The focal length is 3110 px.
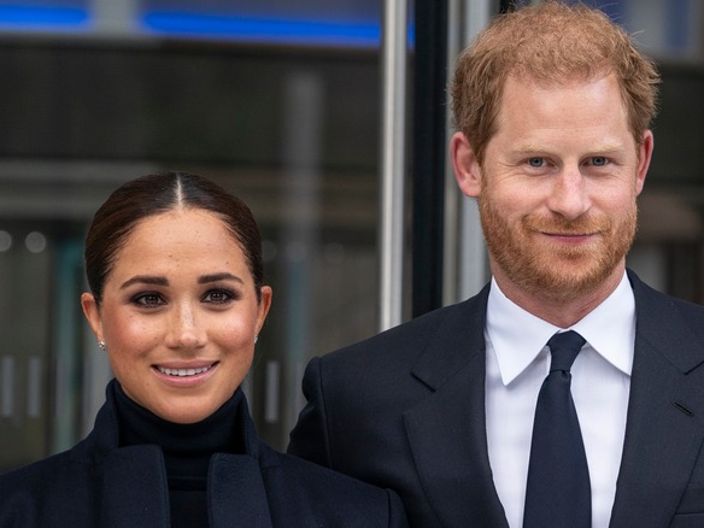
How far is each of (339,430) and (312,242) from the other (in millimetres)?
6294

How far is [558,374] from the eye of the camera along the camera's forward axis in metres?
4.65

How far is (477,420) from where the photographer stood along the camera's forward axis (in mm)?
4705

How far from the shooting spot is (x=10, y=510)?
4.38m

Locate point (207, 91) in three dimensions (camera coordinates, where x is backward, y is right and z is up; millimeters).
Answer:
(-11469, -531, 638)

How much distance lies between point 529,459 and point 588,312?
12.1 inches

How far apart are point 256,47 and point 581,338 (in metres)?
6.78

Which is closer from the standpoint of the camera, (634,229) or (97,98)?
(634,229)

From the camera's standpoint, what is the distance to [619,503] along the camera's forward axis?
14.7ft

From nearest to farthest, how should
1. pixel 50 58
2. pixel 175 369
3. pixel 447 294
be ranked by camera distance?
pixel 175 369
pixel 447 294
pixel 50 58

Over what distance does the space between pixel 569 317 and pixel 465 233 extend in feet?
8.98

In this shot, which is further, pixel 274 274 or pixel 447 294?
pixel 274 274

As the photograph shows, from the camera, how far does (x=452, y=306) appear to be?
17.2ft

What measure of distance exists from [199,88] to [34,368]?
1.20m

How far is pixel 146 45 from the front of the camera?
11.4 metres

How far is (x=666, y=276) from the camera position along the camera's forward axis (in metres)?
10.9

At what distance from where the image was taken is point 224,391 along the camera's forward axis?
14.8 ft

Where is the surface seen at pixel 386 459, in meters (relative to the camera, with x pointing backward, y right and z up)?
(-4.87, 0.05, -0.31)

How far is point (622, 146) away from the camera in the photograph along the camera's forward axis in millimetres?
4601

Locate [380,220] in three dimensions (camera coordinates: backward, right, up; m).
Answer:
(-8.19, 0.07, 0.12)

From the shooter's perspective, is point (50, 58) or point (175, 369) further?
point (50, 58)

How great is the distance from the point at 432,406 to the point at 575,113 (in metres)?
0.58

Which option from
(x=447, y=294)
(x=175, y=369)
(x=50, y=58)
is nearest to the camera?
(x=175, y=369)
